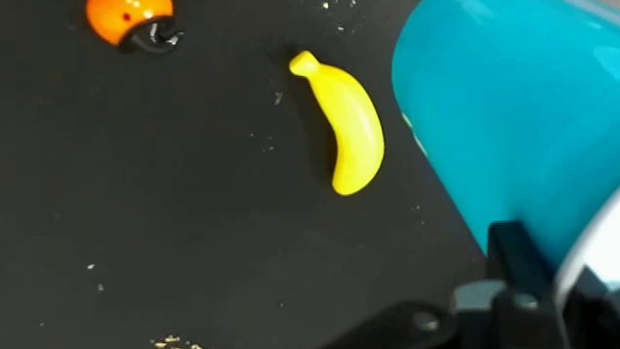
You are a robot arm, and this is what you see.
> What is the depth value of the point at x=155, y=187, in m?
That's 0.460 m.
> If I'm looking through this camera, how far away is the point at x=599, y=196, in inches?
5.3 in from the camera.
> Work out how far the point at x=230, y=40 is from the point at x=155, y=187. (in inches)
Around 4.1 in.
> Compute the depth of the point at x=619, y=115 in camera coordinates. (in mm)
I'd say 140 mm.
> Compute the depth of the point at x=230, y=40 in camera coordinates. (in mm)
Approximately 426 mm.
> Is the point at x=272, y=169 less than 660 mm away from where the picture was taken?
Yes.
